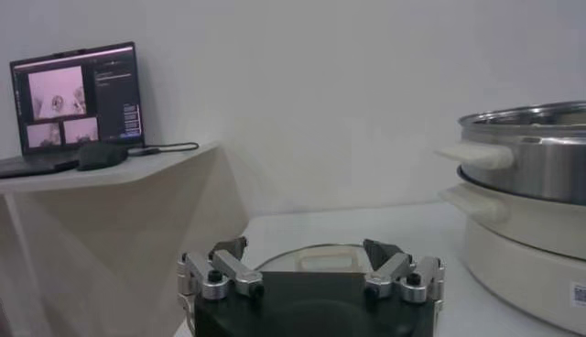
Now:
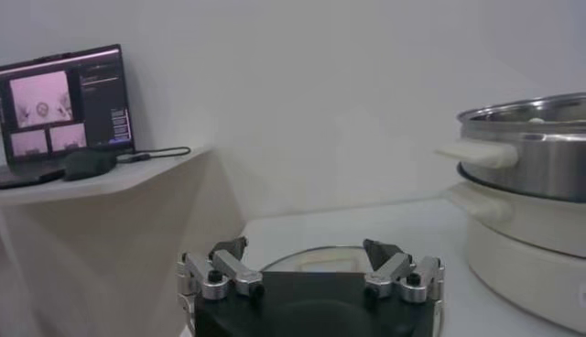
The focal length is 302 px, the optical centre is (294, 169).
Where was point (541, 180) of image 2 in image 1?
[537, 182]
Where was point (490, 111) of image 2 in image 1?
[491, 116]
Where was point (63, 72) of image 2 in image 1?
[79, 68]
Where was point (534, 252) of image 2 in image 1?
[529, 252]
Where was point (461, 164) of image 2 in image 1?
[461, 166]
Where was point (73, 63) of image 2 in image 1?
[89, 59]
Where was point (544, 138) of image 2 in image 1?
[541, 141]
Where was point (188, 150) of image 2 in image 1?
[196, 146]
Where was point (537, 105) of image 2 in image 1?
[537, 112]
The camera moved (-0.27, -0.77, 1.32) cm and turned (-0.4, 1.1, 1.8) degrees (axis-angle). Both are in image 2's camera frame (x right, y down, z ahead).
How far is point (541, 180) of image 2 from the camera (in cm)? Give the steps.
Match in image 1: (537, 182)
Lens distortion: small
Corrected for the turn = (537, 182) rotated by (0.4, -1.1, -1.8) degrees = (528, 172)
Disparity in x = 528 - 541 = -13 px
Pixels from centre = 528 - 294 = 234 px
Depth = (focal length * move right - pixels from centre * move ahead) / disparity = (302 * (-0.27) - 234 * 1.32) / (-13) = (-81.54 - 308.88) / (-13) = -390.42 / (-13) = 30.0 cm
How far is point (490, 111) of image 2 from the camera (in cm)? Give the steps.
Match in image 1: (491, 116)
Lens distortion: small
Corrected for the turn = (491, 116) rotated by (0.4, -1.1, -1.8) degrees = (481, 108)
Disparity in x = 481 - 490 = -9 px, too small to triangulate
Depth by eye ~ 44.2 cm
